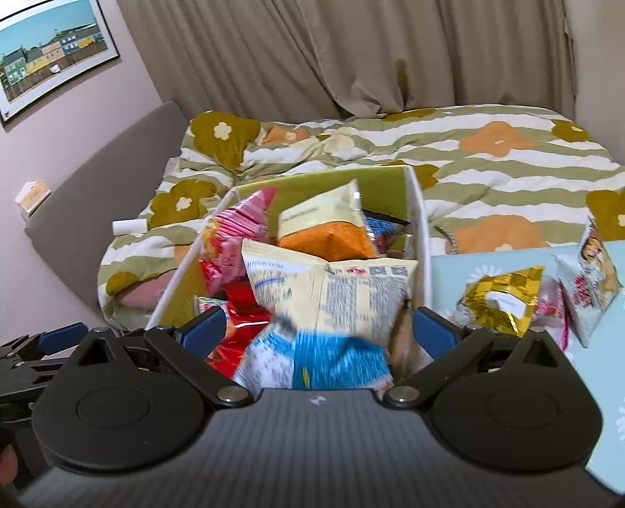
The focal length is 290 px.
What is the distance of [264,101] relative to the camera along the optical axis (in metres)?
1.362

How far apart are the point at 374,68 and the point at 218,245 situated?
1.180 m

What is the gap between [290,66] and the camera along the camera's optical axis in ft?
3.894

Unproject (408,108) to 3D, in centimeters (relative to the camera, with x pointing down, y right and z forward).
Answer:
(-62.5, 42.4, 120.9)

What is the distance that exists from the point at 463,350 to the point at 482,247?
1.899 feet

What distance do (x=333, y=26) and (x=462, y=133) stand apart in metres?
0.689

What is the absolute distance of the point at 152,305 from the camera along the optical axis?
2.439 ft

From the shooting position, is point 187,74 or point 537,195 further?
point 187,74

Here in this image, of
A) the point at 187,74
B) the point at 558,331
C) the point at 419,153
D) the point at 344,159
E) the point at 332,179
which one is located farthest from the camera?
the point at 187,74

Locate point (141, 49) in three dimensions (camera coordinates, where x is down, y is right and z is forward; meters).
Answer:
(-1.074, -0.974, 1.127)

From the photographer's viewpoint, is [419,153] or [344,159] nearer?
[419,153]

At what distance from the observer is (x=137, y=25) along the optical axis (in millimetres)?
1015

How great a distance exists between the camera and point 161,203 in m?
0.978

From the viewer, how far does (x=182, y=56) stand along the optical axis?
1.176m

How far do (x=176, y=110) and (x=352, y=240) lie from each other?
154.2 cm

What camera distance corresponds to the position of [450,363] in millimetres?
68

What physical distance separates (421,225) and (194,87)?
153.2cm

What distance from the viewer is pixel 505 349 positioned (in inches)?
2.95

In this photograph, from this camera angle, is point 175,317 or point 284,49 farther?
point 284,49

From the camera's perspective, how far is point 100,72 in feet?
3.052

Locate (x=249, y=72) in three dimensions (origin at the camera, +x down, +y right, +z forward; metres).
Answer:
(-0.848, -0.337, 1.243)

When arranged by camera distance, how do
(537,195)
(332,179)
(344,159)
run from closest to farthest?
(332,179) → (537,195) → (344,159)

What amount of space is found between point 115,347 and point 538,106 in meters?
1.608
